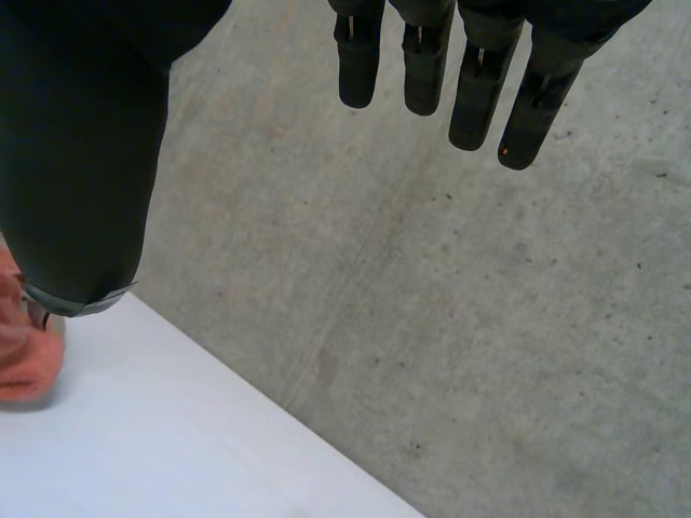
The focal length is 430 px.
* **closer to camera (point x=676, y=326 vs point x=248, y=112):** Point x=676, y=326
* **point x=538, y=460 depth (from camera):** 56.2 cm
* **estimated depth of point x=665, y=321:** 52.9 cm
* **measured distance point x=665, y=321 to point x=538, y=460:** 24.2 cm
